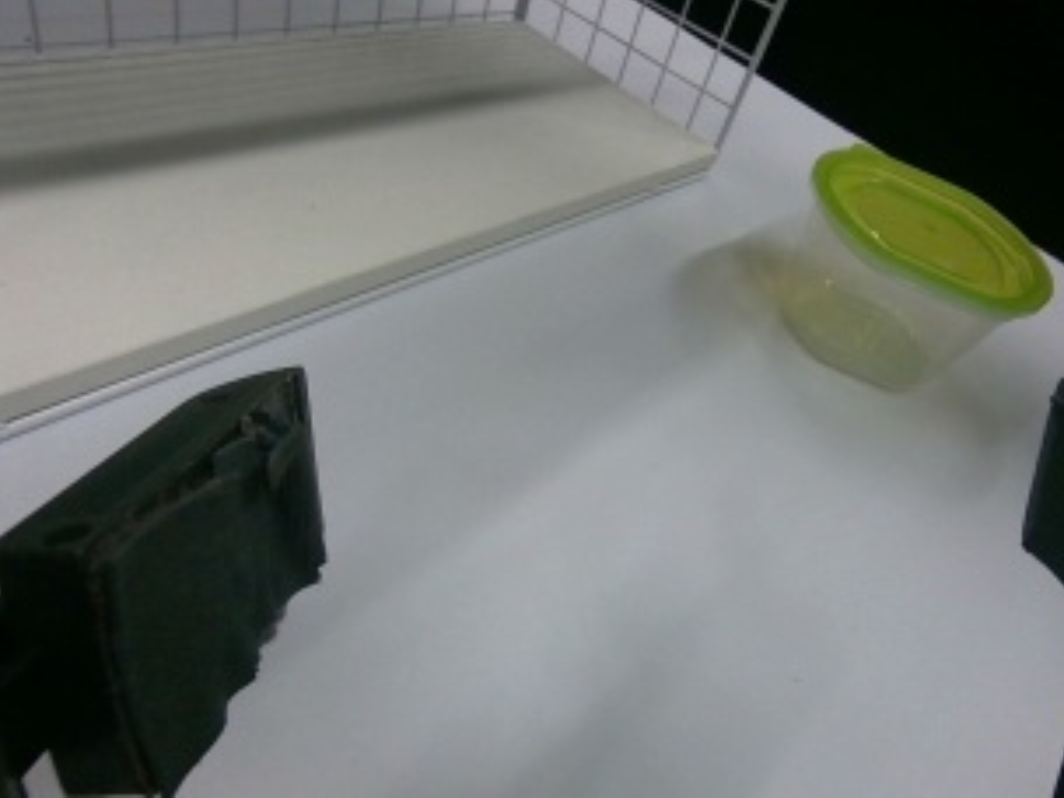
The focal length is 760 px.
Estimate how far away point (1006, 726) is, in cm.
21.4
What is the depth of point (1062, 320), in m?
0.426
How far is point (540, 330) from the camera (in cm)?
27.7
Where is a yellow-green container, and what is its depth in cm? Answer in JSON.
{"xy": [918, 271], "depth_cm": 26.9}
